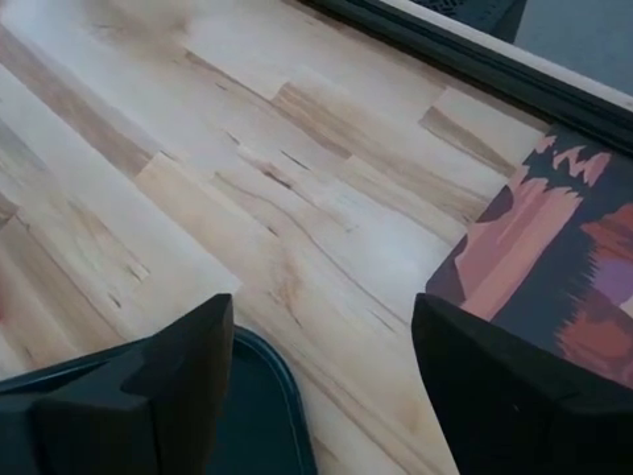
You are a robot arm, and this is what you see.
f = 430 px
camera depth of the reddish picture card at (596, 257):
10.6 inches
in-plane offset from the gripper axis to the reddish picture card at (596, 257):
right by 7.3 inches, down by 1.9 inches
